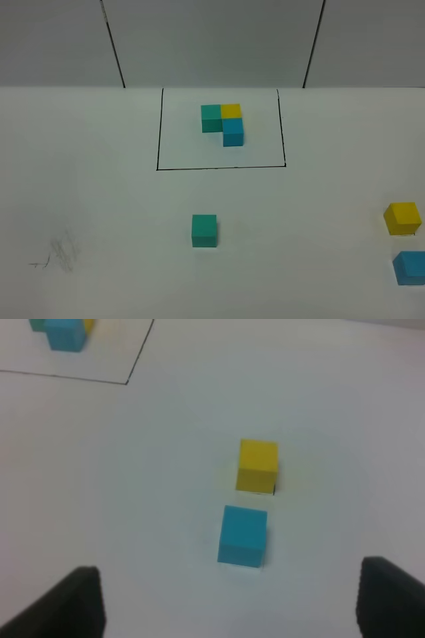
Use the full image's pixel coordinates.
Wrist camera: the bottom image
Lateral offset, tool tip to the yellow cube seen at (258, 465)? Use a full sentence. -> The sideways correction needed to align the end effector with the yellow cube seen at (258, 465) is 52 mm to the right.
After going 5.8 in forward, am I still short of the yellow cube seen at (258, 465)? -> yes
